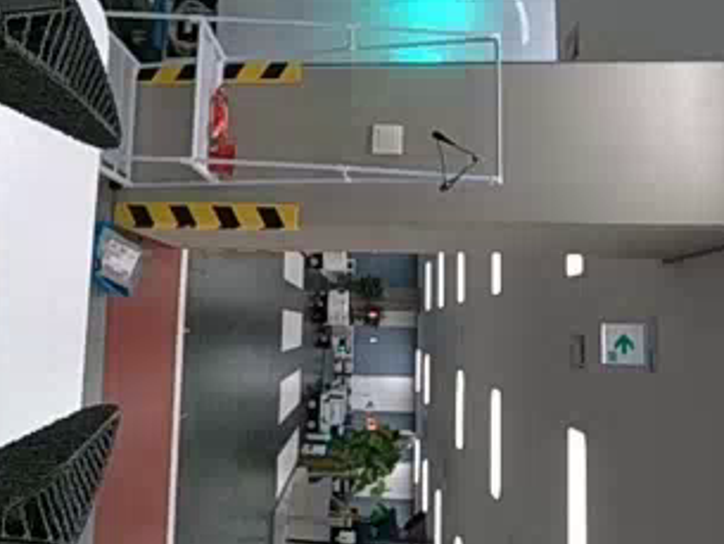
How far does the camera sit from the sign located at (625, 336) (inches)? 111.8 inches
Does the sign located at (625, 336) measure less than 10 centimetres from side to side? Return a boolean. false
